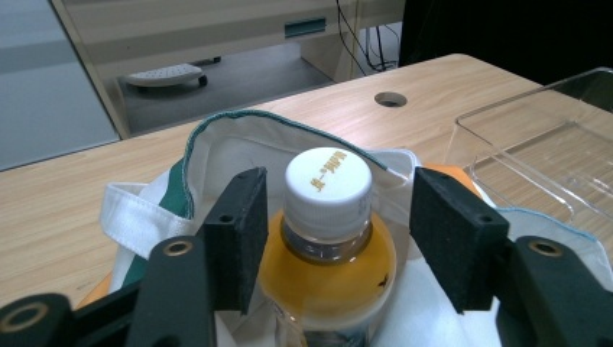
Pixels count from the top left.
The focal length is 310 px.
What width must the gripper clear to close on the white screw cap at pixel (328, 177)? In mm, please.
27 millimetres
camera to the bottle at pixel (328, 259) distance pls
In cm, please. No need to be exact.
11 centimetres
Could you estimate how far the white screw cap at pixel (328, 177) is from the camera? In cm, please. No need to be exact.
10 centimetres
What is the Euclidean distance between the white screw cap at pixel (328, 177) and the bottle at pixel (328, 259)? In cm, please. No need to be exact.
3 centimetres
